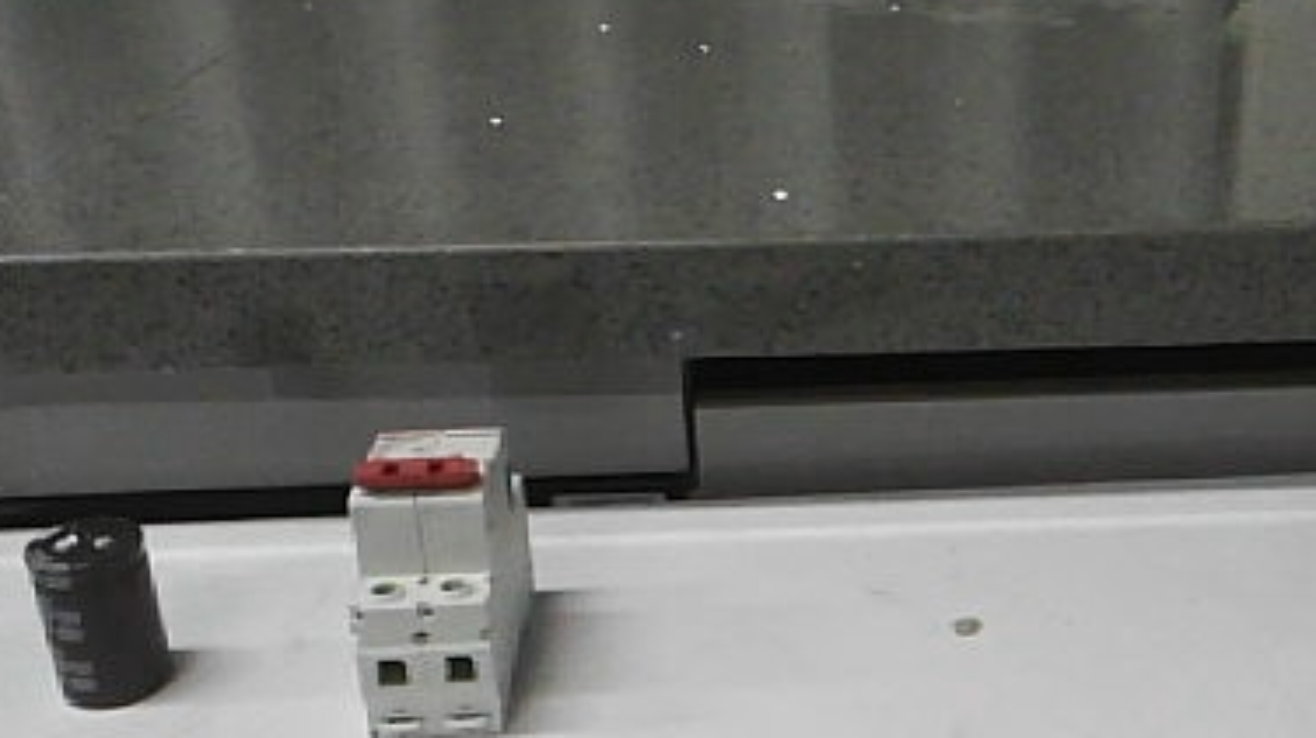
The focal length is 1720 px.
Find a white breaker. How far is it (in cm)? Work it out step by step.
Location: (439, 515)
Edges: (442, 431), (442, 736)
Size in the image = 736 - 431 = 305 px
Physical size: about 8.3 cm
Depth = focal length * physical size / size in the image = 1720 * 8.3 / 305 = 46.8 cm
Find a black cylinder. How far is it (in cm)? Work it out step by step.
Location: (89, 564)
Edges: (77, 524), (127, 706)
Size in the image = sqrt((127 - 77)^2 + (706 - 524)^2) = 189 px
Physical size: about 5.2 cm
Depth = focal length * physical size / size in the image = 1720 * 5.2 / 189 = 47.3 cm
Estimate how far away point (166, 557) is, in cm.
56.0
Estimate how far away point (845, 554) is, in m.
0.56
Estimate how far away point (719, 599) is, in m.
0.53
